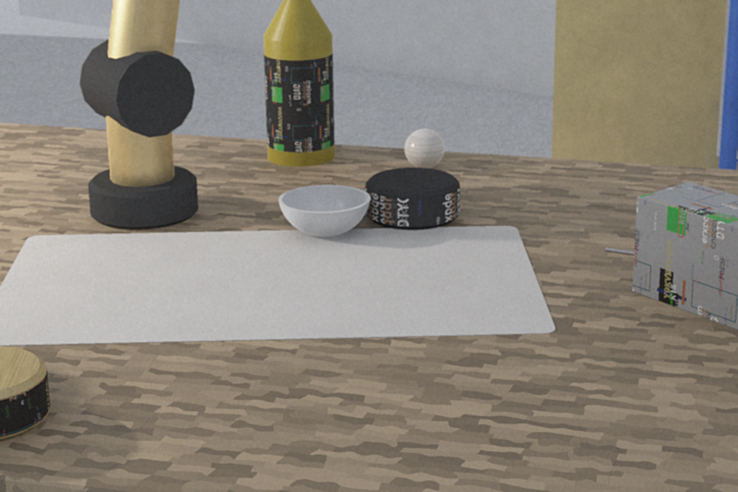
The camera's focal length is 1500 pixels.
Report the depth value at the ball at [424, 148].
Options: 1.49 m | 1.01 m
1.49 m
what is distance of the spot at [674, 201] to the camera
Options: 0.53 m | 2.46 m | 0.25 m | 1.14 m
1.14 m
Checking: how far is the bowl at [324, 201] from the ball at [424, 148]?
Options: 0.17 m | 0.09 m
0.17 m
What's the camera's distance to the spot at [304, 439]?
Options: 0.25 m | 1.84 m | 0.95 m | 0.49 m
0.95 m
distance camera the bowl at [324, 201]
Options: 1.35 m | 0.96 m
1.35 m
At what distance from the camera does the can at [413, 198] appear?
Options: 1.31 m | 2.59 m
1.31 m
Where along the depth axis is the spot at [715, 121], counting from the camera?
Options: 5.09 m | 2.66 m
2.66 m
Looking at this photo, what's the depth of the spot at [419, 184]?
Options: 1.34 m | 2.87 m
1.34 m
